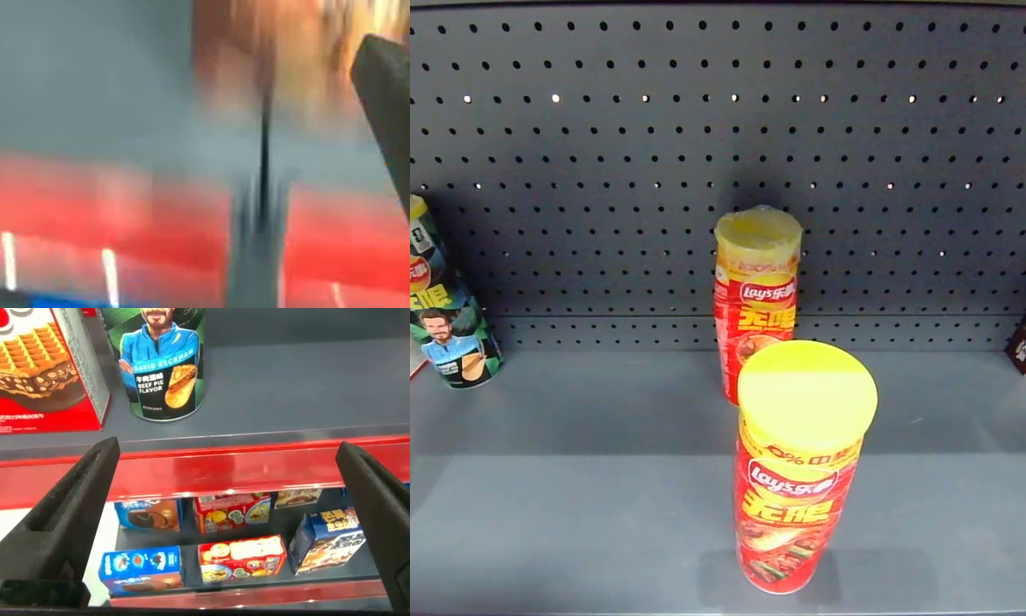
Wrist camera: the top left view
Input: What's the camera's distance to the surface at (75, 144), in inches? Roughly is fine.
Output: 11in.
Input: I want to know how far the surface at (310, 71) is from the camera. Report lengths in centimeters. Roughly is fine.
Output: Roughly 25cm.
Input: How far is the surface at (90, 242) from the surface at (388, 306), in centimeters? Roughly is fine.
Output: Around 11cm.
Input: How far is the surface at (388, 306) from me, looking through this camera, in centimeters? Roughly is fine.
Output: Depth: 27cm.
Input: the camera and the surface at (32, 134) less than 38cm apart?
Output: yes
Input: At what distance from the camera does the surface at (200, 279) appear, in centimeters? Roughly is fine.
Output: It's about 27cm away.
